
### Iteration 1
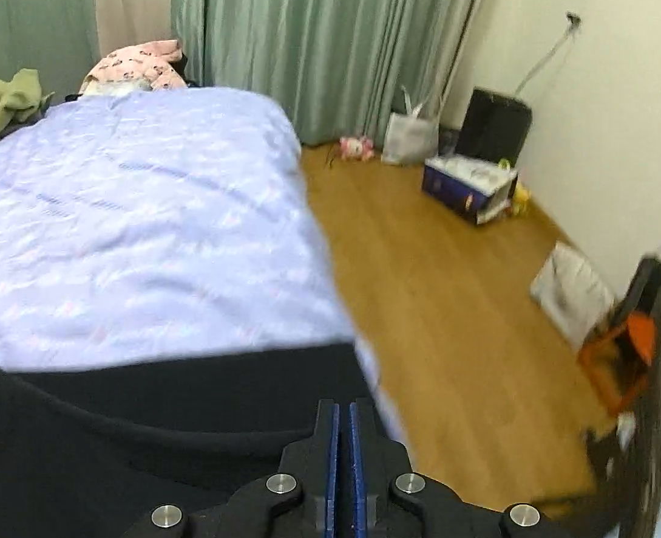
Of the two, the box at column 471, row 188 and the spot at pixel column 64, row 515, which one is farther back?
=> the box at column 471, row 188
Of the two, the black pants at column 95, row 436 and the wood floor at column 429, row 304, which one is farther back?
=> the wood floor
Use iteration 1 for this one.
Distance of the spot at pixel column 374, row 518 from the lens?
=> 2.6 in
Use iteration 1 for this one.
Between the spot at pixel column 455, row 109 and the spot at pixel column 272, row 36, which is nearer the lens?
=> the spot at pixel column 272, row 36

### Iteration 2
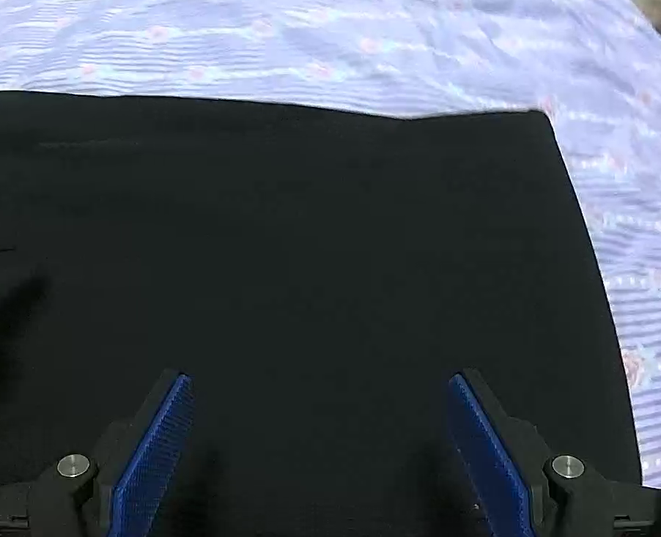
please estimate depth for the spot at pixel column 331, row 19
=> 13.1 in

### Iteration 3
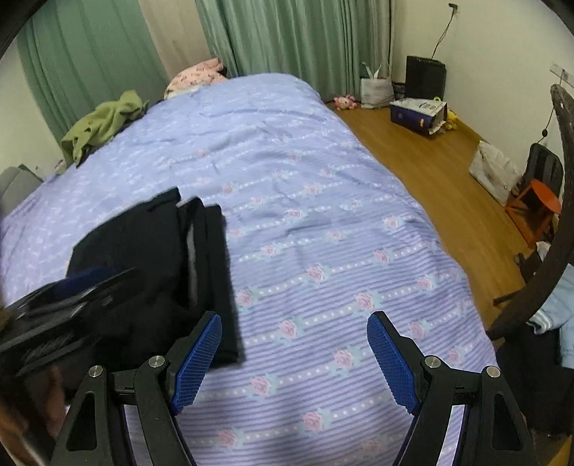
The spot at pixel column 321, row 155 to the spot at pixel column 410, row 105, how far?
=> 58.8 in
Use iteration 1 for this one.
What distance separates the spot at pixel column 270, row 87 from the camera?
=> 66.3 in
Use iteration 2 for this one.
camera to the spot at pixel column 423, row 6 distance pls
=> 14.2 in
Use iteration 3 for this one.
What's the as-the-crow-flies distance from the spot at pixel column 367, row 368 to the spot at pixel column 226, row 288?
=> 6.9 in
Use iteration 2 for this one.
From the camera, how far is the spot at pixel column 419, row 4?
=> 14.2 in
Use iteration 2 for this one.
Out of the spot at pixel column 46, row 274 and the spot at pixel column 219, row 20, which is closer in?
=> the spot at pixel column 46, row 274
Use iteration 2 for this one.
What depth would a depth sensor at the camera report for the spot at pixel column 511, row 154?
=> 9.7 in
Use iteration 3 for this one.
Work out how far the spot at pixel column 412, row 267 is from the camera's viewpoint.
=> 9.9 in
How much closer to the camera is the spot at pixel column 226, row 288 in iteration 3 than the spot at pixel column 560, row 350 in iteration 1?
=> 34.9 in
